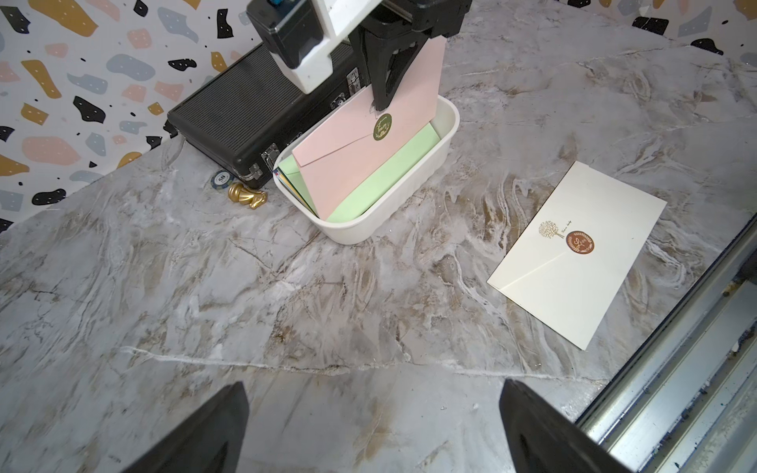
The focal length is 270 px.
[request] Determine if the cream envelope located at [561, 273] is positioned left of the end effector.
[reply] no
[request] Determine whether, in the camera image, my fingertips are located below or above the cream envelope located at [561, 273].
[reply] below
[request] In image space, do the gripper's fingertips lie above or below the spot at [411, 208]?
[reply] below
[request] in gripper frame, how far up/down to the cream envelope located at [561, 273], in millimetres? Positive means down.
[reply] 75
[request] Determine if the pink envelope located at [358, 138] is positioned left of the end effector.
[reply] yes
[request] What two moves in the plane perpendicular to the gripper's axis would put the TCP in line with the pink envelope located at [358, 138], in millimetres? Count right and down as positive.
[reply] [-16, -54]
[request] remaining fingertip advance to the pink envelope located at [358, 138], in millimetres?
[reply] 252
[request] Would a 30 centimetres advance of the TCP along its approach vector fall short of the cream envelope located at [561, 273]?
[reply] no
